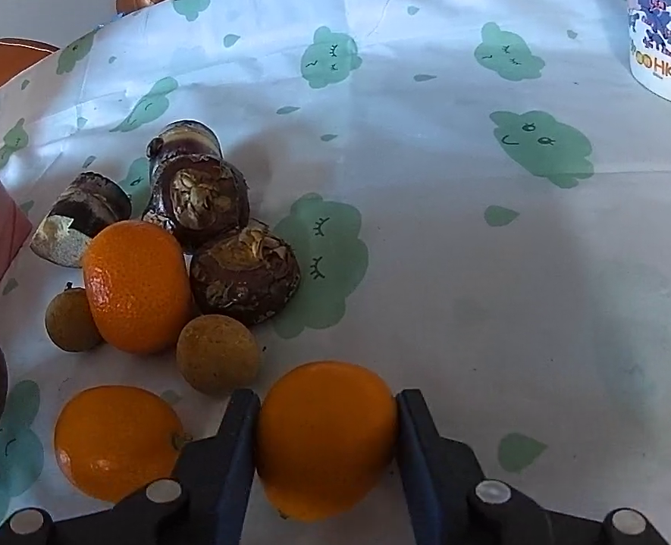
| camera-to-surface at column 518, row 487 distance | 11cm |
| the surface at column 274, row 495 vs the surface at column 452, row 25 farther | The surface at column 452, row 25 |
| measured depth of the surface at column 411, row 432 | 10cm |
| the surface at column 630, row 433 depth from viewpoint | 11cm |
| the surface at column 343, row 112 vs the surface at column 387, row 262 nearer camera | The surface at column 387, row 262 |
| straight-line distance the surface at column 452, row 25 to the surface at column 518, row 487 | 29cm |
